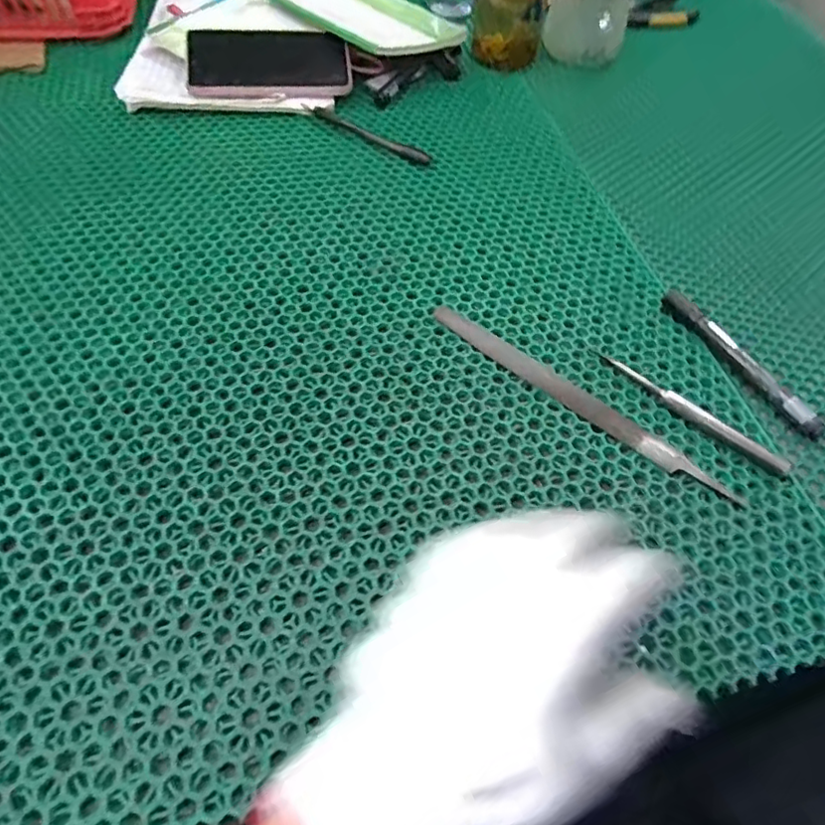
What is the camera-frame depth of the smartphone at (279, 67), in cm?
59.5
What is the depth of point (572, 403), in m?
0.40
